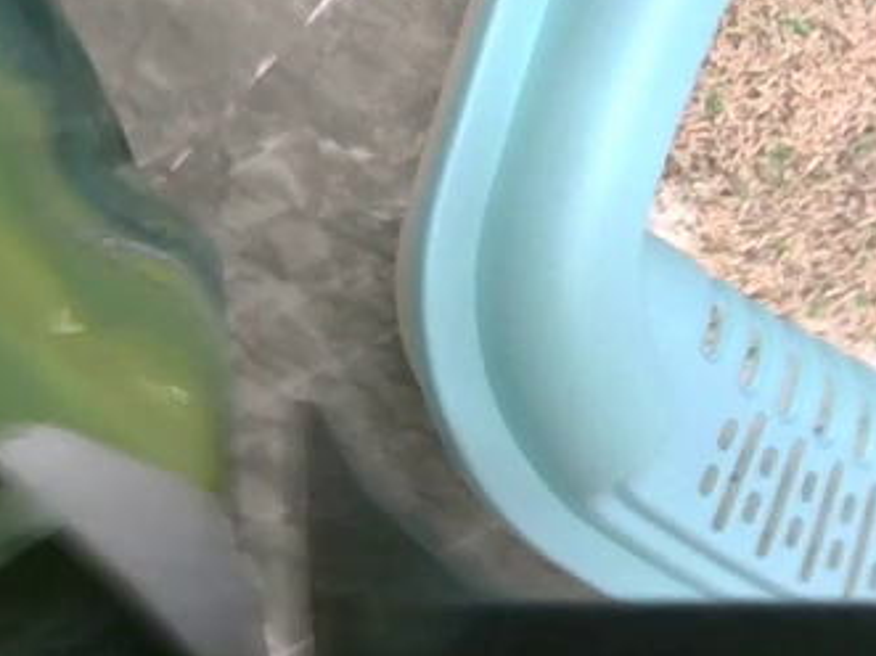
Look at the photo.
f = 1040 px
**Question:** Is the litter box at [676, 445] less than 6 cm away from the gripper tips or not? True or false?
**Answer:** false

